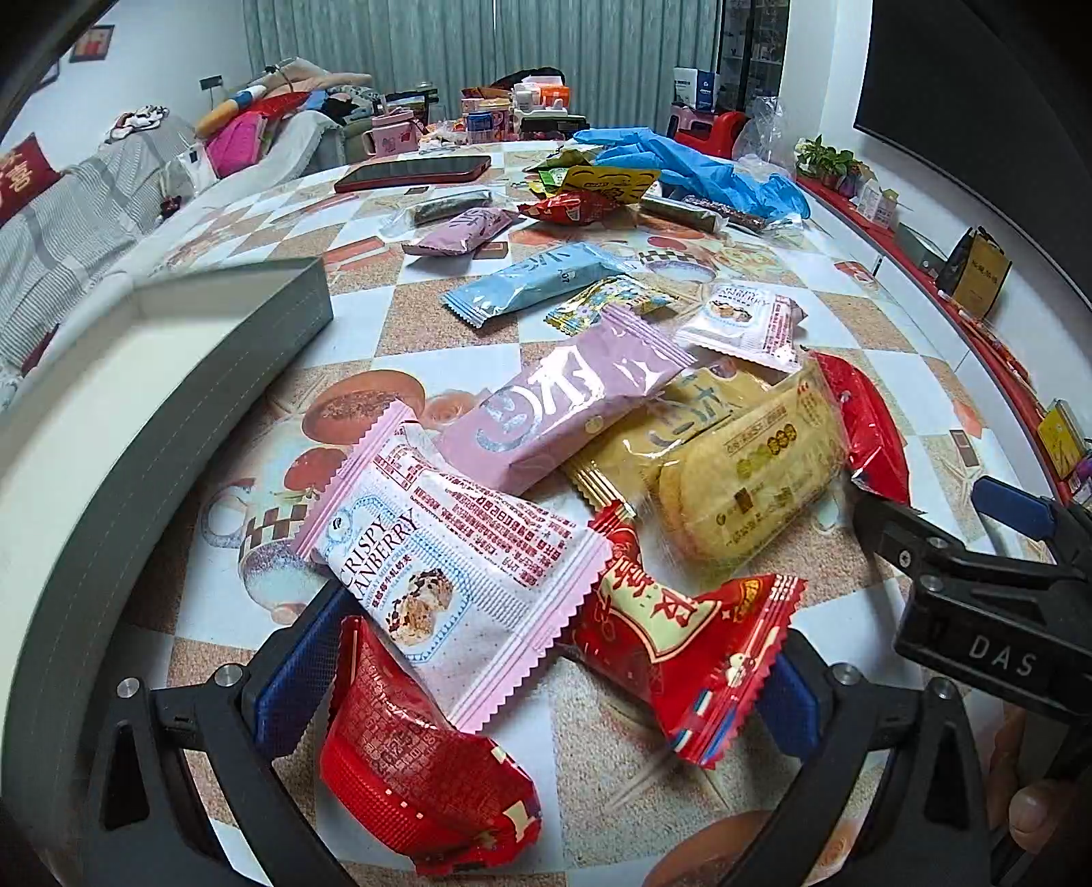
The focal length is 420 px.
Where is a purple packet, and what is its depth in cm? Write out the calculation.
Location: (567, 403)
Edge pixels: (536, 364), (591, 439)
Size in the image = √((591 − 536)² + (439 − 364)²) = 93 px
Physical size ≈ 2.9 cm
Depth = focal length × physical size ÷ size in the image = 420 × 2.9 ÷ 93 = 13.1 cm
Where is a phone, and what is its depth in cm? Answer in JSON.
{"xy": [410, 175], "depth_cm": 33.0}
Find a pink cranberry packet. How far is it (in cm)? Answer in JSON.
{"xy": [451, 546], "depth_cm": 9.5}
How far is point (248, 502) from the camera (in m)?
0.129
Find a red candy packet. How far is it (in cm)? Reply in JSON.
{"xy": [690, 649], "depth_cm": 7.6}
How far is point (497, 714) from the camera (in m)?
0.094
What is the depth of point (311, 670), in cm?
7.8
